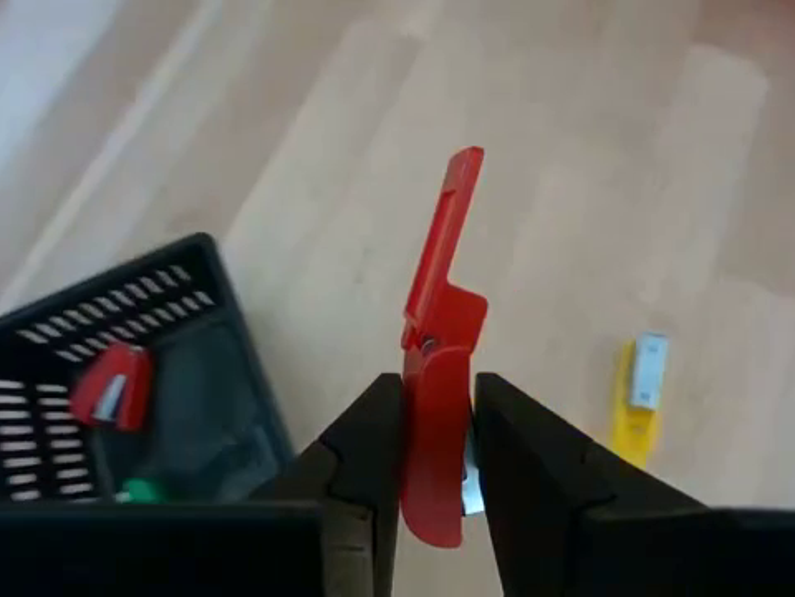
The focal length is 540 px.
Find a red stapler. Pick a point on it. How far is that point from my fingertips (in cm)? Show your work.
Where the fingertips would meet: pixel (435, 398), depth ≈ 11.0 cm
Red stapler: pixel (438, 365), depth ≈ 9.6 cm
Ahead = object depth − fingertip depth = 9.6 − 11.0 = -1.4 cm
Right of the fingertips ≈ -0.1 cm
Down from the fingertips ≈ -0.8 cm
Straight-line distance = √(ahead² + right² + down²) = √((-1.4)² + (-0.1)² + (-0.8)²) = 1.6 cm
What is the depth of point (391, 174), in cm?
28.7
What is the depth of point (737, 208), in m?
0.27
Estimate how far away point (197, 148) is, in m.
0.30
